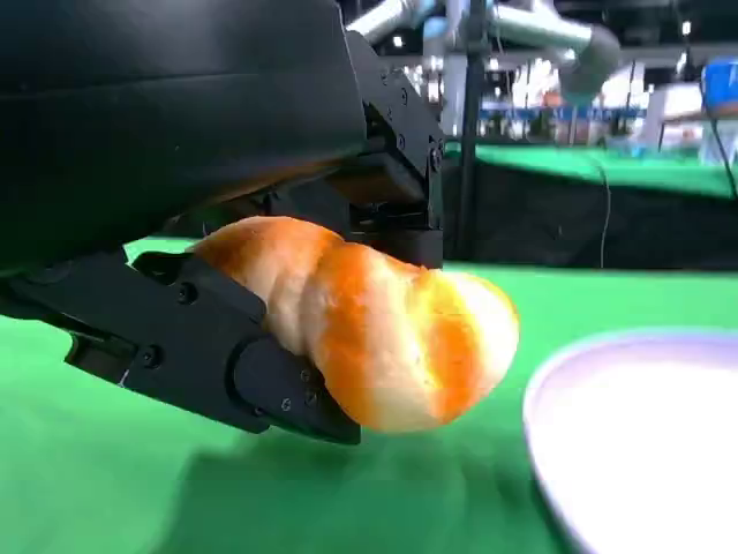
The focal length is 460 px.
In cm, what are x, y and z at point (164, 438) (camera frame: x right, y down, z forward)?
(-8.6, 6.5, 18.5)

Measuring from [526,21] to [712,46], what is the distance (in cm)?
543.3

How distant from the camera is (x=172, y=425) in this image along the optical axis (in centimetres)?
19.3

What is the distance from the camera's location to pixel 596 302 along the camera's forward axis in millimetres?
350

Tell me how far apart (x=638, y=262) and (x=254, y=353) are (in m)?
0.800

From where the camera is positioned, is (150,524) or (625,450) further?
(625,450)

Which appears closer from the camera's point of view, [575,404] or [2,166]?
[2,166]

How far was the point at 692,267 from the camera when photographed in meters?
0.726

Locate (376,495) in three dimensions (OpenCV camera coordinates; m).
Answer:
(0.000, 0.074, 0.153)

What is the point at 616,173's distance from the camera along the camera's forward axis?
0.725 meters

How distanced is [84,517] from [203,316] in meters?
0.109

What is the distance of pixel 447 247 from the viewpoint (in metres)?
0.830

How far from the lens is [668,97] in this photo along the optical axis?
164.4 cm

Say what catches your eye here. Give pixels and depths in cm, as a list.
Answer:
- black skirt (555, 230): 77.2 cm

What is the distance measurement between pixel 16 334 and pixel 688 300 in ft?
1.579

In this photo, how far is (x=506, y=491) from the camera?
15.4 cm

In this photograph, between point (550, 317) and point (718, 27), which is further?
point (718, 27)

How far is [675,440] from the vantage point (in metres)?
0.175
